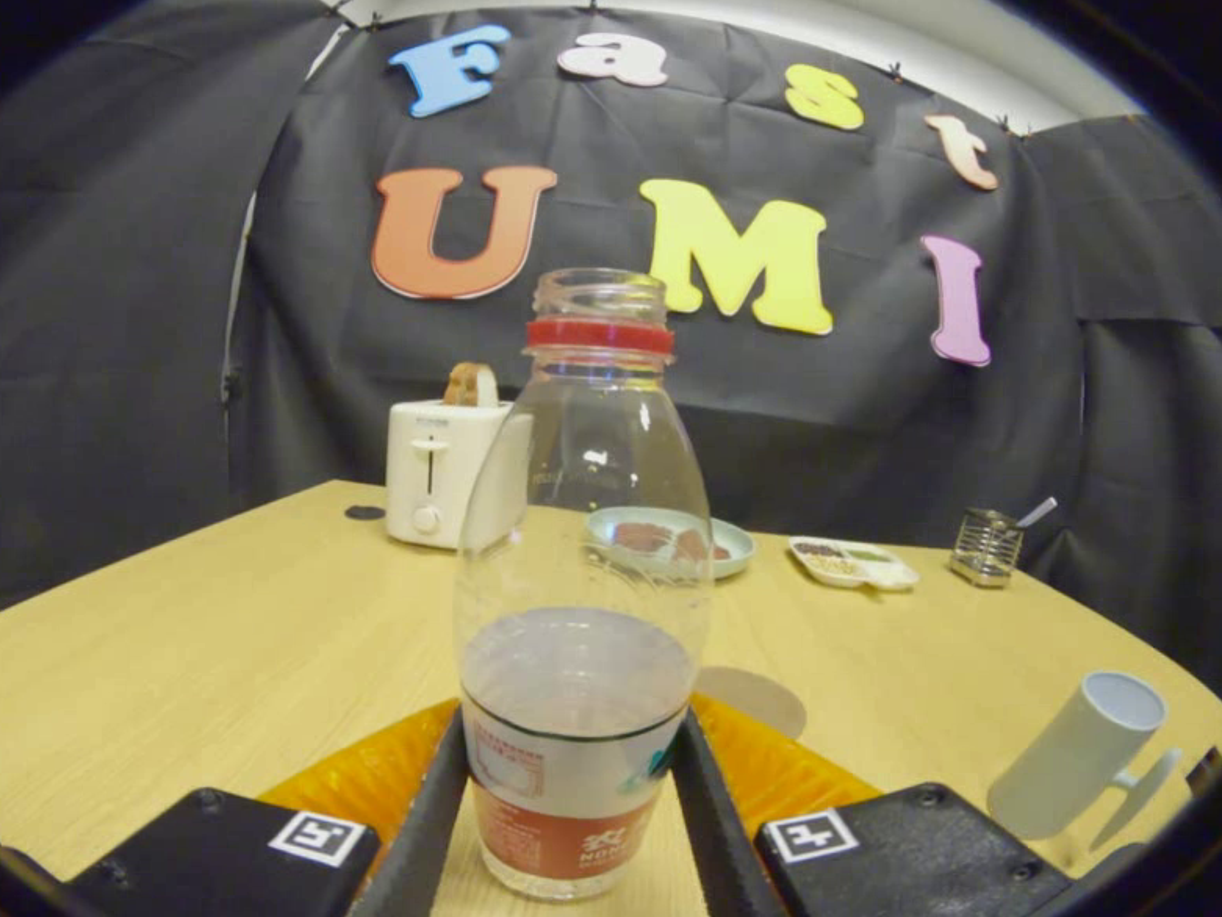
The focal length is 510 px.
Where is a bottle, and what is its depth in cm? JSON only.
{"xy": [584, 581], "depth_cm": 9.8}
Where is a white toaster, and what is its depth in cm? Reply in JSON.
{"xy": [437, 435], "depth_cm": 48.9}
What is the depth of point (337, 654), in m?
0.294
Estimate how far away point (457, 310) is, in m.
0.771
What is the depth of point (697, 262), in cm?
73.7
